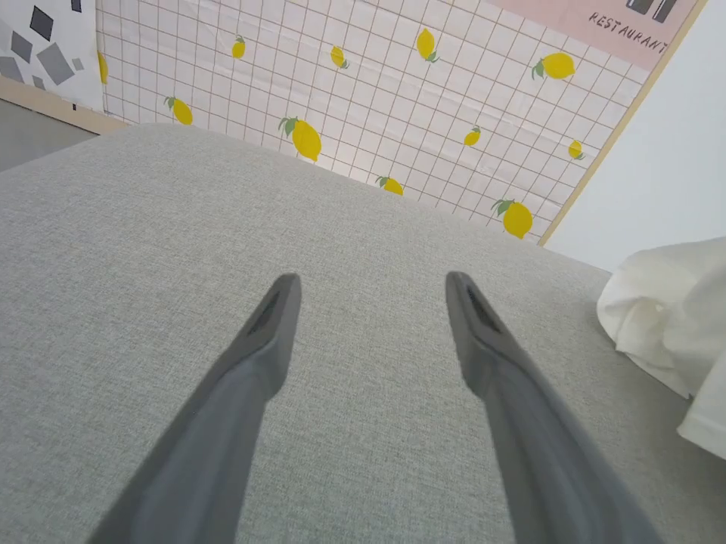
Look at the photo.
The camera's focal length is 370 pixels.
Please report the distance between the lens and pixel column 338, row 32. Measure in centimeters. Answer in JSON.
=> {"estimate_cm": 77.8}
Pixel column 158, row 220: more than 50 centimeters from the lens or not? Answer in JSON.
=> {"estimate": false}
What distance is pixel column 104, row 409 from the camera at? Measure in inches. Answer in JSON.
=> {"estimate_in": 6.7}
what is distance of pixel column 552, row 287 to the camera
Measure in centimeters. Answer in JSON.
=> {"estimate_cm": 37.1}
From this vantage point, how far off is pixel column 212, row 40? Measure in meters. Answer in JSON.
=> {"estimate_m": 0.825}
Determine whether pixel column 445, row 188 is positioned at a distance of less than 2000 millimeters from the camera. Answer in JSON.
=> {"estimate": true}
